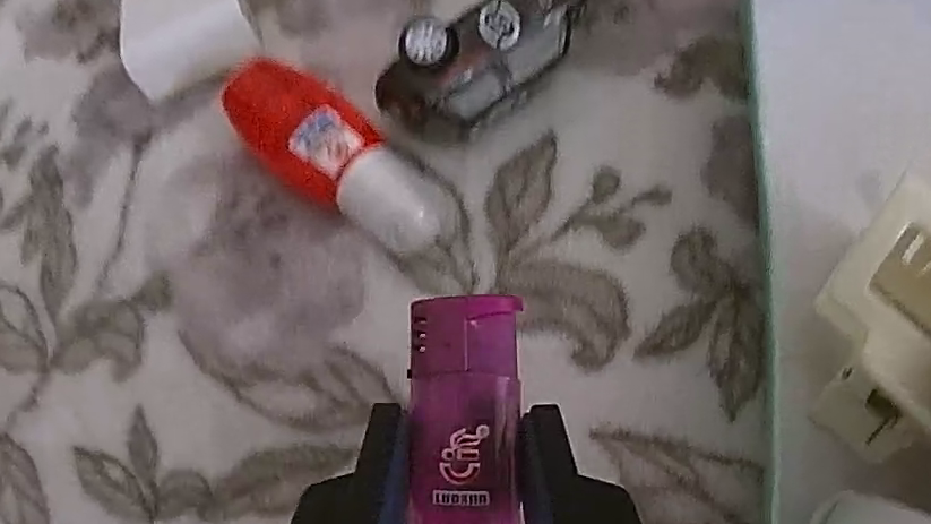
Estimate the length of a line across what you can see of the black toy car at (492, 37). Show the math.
Actual span: about 2.5 cm
Edge pixels: (475, 6), (525, 93)
Span in pixels = sqrt((525 - 475)^2 + (93 - 6)^2) = 100 px
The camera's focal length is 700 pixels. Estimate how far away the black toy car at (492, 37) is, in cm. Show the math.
Depth = focal length * actual span / span in pixels = 700 * 2.5 / 100 = 17.5 cm
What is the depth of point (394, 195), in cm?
16.6
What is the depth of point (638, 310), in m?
0.16
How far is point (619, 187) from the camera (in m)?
0.17
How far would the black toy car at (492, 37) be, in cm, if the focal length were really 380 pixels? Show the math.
Depth = focal length * actual span / span in pixels = 380 * 2.5 / 100 = 9.5 cm
